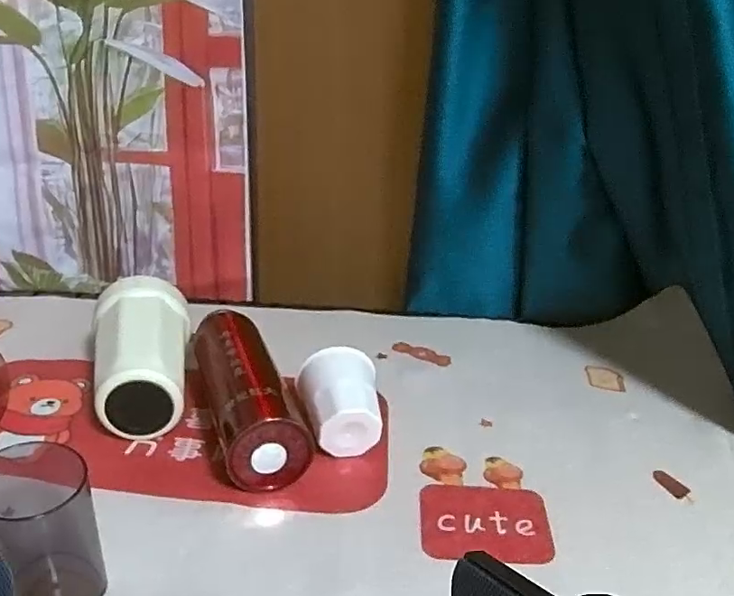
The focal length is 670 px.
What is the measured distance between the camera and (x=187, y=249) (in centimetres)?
94.9

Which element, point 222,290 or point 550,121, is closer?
point 550,121

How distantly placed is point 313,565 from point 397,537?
0.062m

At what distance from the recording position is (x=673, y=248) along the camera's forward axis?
0.613 meters

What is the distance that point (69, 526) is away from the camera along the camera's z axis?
0.310 m

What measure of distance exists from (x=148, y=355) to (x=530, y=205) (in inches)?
15.96

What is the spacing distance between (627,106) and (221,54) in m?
0.539

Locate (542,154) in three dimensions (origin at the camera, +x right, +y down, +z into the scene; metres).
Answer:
(0.173, -0.141, 0.632)

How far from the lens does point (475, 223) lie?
27.76 inches

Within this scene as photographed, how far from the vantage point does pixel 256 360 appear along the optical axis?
519 mm

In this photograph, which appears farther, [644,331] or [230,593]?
[644,331]

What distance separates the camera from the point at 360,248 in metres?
0.823

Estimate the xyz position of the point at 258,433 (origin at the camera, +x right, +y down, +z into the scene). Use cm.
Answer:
(-7.3, 9.2, 44.5)

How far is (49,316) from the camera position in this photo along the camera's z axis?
2.298 ft

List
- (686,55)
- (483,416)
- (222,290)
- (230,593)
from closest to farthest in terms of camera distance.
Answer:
(230,593), (686,55), (483,416), (222,290)

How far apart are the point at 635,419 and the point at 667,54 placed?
0.322 metres

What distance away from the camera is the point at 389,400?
1.936 ft
